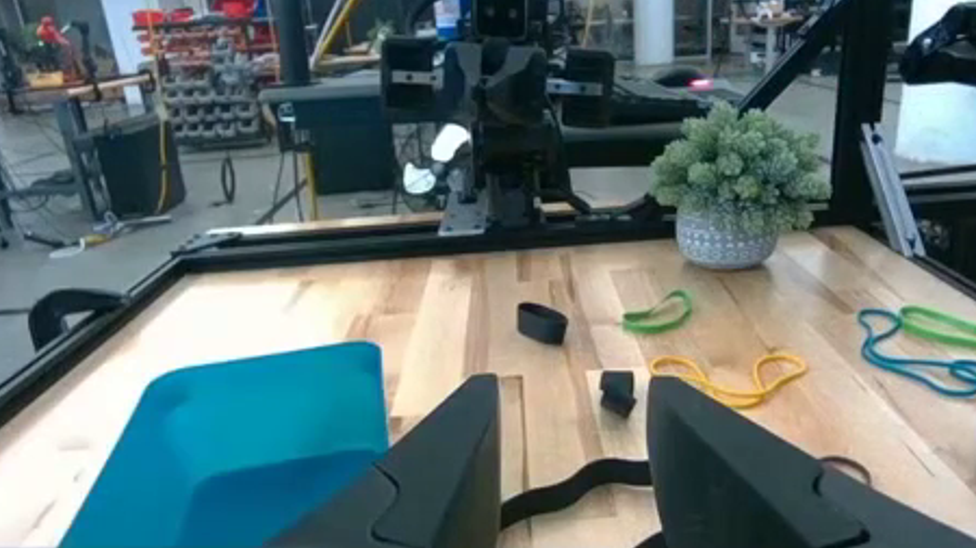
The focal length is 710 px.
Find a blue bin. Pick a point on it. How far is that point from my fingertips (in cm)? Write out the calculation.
Where the fingertips would meet: pixel (576, 407), depth ~ 11.0 cm
Blue bin: pixel (257, 432), depth ~ 35.2 cm
Forward = object depth - fingertip depth = 35.2 - 11.0 = 24.2 cm
Right of the fingertips ~ -13.8 cm
Down from the fingertips ~ 5.5 cm
Total distance = sqrt(forward**2 + right**2 + down**2) = sqrt(24.2**2 + (-13.8)**2 + 5.5**2) = 28.4 cm
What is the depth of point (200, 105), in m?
3.618
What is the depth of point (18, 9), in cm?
335.7
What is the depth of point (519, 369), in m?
0.401
